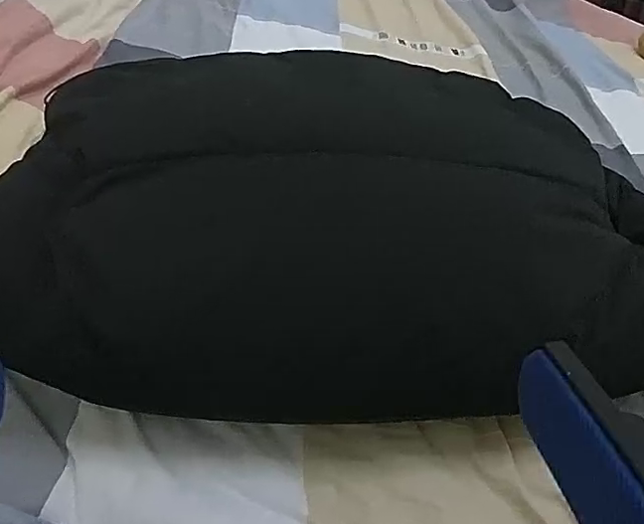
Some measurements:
### Report the depth value at the spot at (226,171). A rough figure will do.
Somewhere near 35 centimetres.

### Which has the lower depth value, the spot at (181,305) or the spot at (317,523)?
It looks like the spot at (181,305) is nearer.

### Is it the case that the spot at (199,182) is closer to the camera than the spot at (391,437)?
Yes.

### What's the distance to the spot at (205,484) from the camera position? A rough figure will do.
Looks like 37 centimetres.

### how far between the spot at (154,13) and the spot at (391,437)
A rough figure will do.
Looks like 68 centimetres.

### What's the spatial distance between the spot at (226,171) and the spot at (181,305)? A rough figure will do.
Just about 9 centimetres.

### What depth would a depth sensor at the camera report for the spot at (154,13)? A rough figure will do.
The camera is 81 centimetres from the spot at (154,13).

